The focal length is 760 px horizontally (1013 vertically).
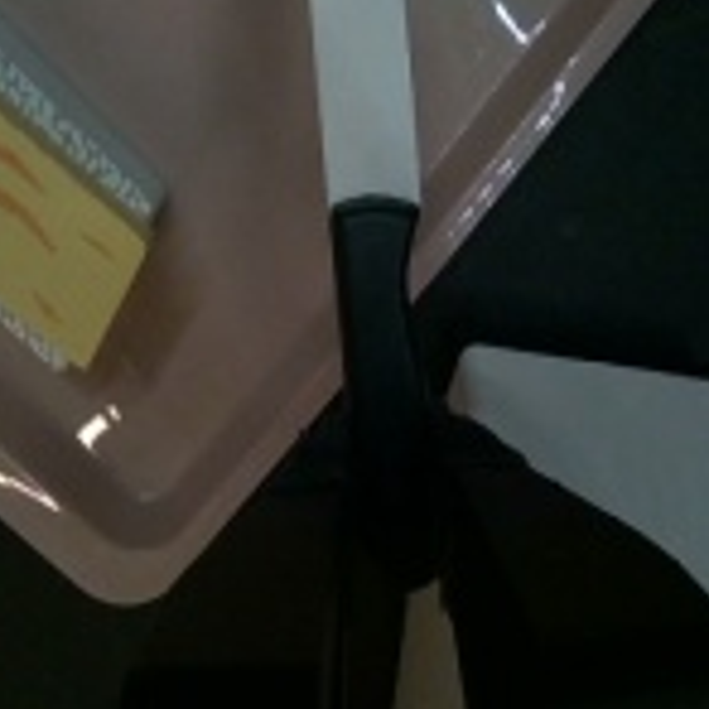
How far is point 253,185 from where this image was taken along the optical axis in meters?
0.190

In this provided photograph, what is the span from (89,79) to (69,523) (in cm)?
8.3

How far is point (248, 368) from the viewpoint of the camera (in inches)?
7.83

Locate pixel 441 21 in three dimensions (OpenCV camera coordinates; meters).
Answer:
(0.022, -0.062, 0.188)

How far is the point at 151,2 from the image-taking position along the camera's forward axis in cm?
17.9

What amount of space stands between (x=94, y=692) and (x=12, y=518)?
0.151 feet

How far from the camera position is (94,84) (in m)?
0.181

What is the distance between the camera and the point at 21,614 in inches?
8.00

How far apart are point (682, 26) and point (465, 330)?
0.083 meters

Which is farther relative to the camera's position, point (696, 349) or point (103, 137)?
point (696, 349)

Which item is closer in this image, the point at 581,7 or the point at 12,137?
the point at 12,137

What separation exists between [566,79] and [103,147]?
0.364 feet

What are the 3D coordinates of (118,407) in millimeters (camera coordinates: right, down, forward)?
(-62, 10, 197)

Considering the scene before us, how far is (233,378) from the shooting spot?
0.199 meters

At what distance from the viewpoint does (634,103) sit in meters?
0.202

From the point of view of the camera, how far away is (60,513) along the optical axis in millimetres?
192

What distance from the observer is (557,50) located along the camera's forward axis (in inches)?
7.39

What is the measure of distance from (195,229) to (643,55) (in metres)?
0.122

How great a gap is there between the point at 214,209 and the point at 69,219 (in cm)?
4.2

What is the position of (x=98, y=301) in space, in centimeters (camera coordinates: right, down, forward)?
(-5.4, -0.8, 15.9)
